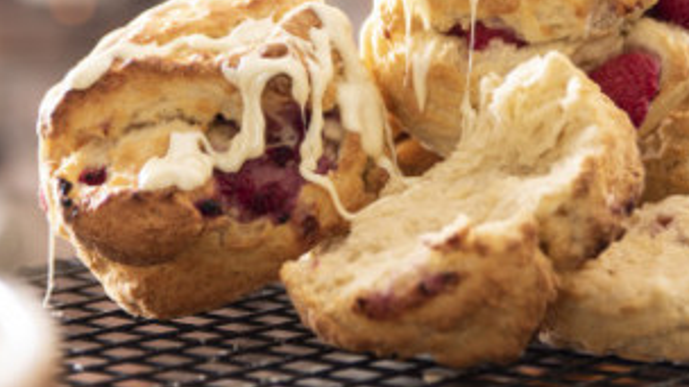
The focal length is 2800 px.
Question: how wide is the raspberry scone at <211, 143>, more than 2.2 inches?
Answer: yes

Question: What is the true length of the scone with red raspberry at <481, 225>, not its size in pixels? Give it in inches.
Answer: Estimated 2.8 inches.

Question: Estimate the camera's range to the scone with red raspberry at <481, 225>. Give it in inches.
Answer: 21.5 inches from the camera.

